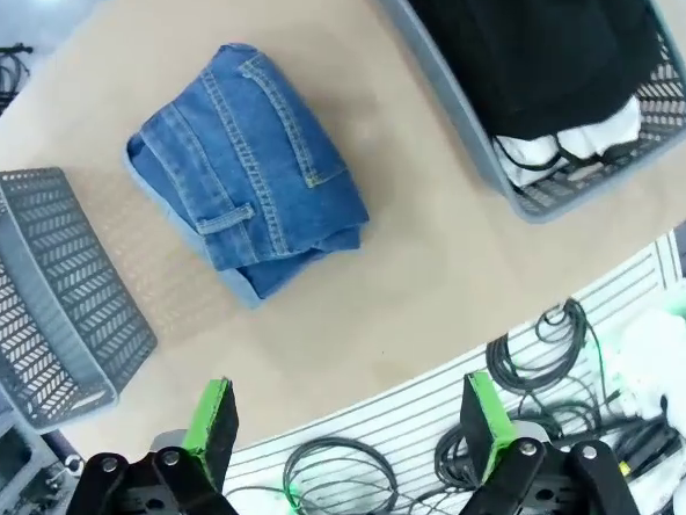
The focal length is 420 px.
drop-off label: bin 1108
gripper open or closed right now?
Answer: Open, jaws apart
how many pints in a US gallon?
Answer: There are 8 pints in a US gallon.
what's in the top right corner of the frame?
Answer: It's a grey plastic basket with black and white fabric in it.
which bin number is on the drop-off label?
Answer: The label says bin 1108.
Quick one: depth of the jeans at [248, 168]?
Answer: About 359 mm
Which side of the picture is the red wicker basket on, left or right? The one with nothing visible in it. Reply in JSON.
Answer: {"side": "left", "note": "the basket there is grey plastic, not red wicker"}
